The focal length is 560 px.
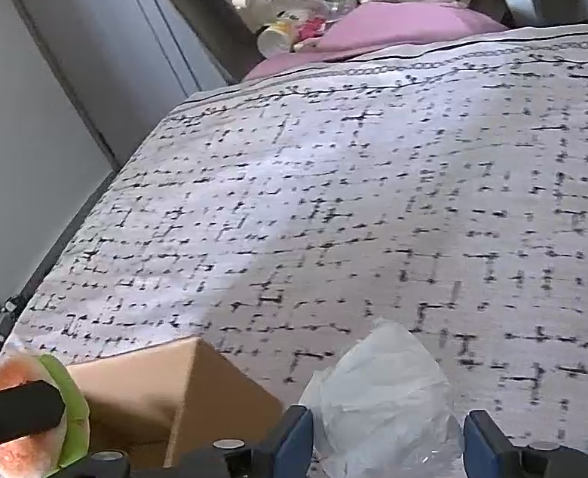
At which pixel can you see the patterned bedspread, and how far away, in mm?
(448, 209), 406 mm

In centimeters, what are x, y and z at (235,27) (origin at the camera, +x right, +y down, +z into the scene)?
(-10.8, -35.8, 91.0)

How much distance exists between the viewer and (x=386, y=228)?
429 mm

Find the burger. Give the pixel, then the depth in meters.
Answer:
(21, 455), 0.180 meters

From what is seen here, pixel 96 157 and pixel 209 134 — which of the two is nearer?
pixel 209 134

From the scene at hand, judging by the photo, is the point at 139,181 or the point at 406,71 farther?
the point at 139,181

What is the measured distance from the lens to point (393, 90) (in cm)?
60.3

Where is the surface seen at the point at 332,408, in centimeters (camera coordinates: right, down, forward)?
(0.9, 4.1, 13.2)

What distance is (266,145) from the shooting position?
62.1cm

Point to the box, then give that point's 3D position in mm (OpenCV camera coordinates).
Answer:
(190, 390), at (-51, 71, 259)

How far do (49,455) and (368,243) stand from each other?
0.295 meters

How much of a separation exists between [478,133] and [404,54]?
218mm

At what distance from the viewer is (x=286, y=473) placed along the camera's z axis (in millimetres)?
101

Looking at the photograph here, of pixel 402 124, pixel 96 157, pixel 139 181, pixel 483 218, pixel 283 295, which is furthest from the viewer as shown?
pixel 96 157

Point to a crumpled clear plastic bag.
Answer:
(379, 414)

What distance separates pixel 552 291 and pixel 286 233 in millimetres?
246

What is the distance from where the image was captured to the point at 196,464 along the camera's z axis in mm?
87

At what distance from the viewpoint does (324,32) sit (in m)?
0.887

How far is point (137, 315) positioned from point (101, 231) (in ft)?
0.595

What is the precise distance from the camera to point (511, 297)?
1.083 feet

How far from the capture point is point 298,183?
0.552 meters
